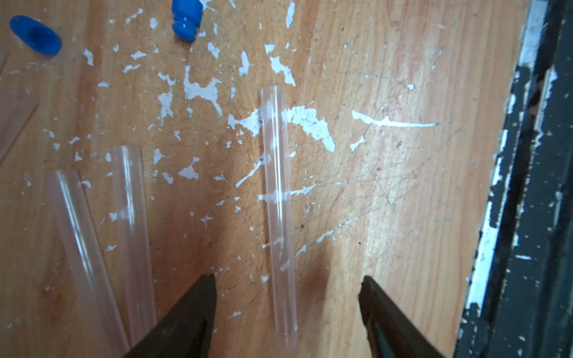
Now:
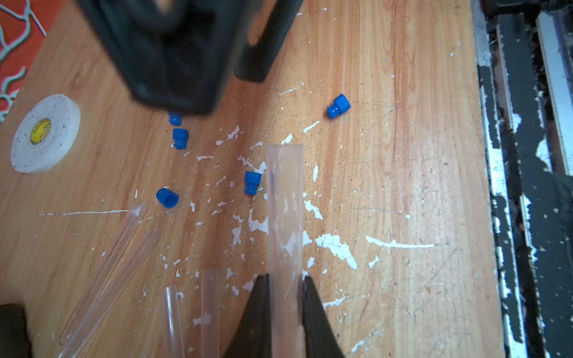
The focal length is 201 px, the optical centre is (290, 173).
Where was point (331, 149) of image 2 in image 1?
out of view
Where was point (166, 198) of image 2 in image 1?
[31, 32]
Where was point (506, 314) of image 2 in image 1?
[489, 201]
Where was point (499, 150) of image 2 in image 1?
[544, 3]
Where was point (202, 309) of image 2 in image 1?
[123, 200]
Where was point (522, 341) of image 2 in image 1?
[496, 226]
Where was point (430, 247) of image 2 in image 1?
[429, 126]
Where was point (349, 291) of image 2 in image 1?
[321, 178]
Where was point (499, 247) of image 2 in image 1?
[505, 130]
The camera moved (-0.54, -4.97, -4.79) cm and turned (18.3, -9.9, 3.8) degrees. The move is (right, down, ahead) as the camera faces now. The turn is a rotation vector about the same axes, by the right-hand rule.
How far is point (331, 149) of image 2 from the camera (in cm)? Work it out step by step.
Match in image 1: out of view, so can't triangulate
Estimated depth ≈ 19.7 cm
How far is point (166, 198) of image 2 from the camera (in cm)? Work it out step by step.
Match in image 1: (31, 32)
Lens distortion: small, but non-square pixels can throw off triangulation
Estimated depth ≈ 21.7 cm
